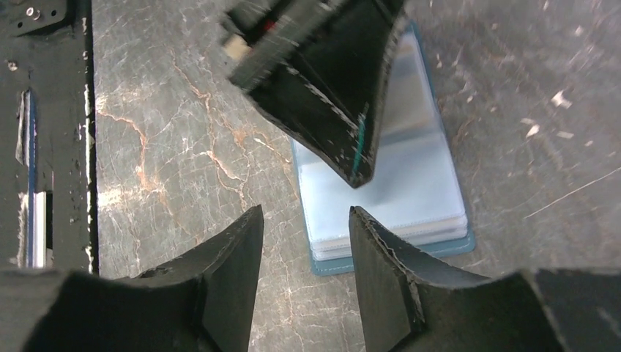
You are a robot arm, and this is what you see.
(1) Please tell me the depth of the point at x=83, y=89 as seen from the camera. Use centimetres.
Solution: 28.6 cm
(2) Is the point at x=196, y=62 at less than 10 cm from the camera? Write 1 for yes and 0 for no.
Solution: 0
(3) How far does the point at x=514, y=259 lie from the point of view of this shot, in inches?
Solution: 7.4 in
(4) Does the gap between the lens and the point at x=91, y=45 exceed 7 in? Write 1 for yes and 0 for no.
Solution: 1
